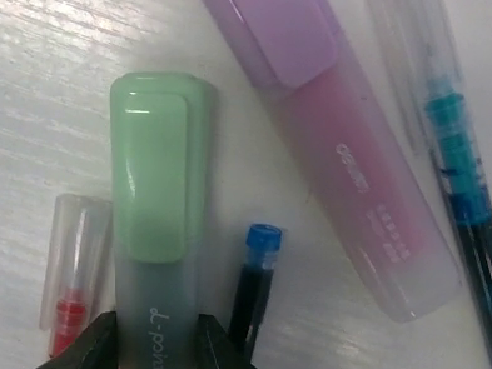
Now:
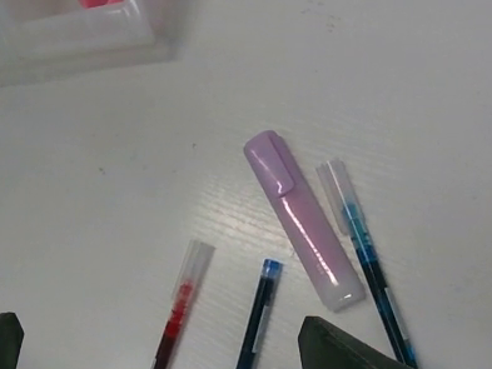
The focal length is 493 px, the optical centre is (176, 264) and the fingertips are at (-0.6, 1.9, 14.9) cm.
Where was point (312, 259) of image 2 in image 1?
[362, 227]
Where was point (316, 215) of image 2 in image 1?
[374, 130]
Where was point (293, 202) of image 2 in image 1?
[327, 101]
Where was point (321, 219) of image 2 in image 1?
[384, 138]
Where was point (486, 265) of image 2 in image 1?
out of view
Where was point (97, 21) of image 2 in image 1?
out of view
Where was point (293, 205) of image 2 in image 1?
[328, 108]
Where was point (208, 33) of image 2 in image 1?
out of view
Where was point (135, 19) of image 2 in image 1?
out of view
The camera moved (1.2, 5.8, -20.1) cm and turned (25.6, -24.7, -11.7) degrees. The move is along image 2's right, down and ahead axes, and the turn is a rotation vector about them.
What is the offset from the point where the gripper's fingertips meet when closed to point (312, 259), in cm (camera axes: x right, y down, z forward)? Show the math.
Same point in image 1: (362, 227)
Lens distortion: small
Corrected for the turn = (362, 227) rotated by (-25.6, 24.7, 11.7) degrees = (698, 577)
Parallax in x = 698 − 312 = 386 px
Pixels from centre = 698 − 176 = 522 px
Depth = (focal length × move right − pixels from centre × move ahead) / parallax = (493 × 1.2 − 522 × (-20.1)) / 386 = (591.6 − (-10492.2)) / 386 = 11083.8 / 386 = 28.7 cm
Right of the camera = (x − centre x) × depth / focal length = (312 − 176) × 28.7 / 493 = 7.9 cm
Down from the camera = (y − centre y) × depth / focal length = (259 − 264) × 28.7 / 493 = -0.3 cm
Offset = (right, down, depth) − fingertips = (7.9, -0.3, 28.7) − (-0.6, 1.9, 14.9) = (8.5, -2.2, 13.8) cm
Between the fingers? no
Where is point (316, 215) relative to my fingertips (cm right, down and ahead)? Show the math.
Same point in image 1: (374, 130)
Lens distortion: small
Corrected for the turn = (374, 130) rotated by (-25.6, 24.7, 11.7) degrees = (706, 436)
Parallax in x = 706 − 316 = 390 px
Pixels from centre = 706 − 176 = 530 px
Depth = (focal length × move right − pixels from centre × move ahead) / parallax = (493 × 1.2 − 530 × (-20.1)) / 390 = (591.6 − (-10653)) / 390 = 11244.6 / 390 = 28.8 cm
Right of the camera = (x − centre x) × depth / focal length = (316 − 176) × 28.8 / 493 = 8.2 cm
Down from the camera = (y − centre y) × depth / focal length = (215 − 264) × 28.8 / 493 = -2.9 cm
Offset = (right, down, depth) − fingertips = (8.2, -2.9, 28.8) − (-0.6, 1.9, 14.9) = (8.8, -4.8, 13.9) cm
Between the fingers? no
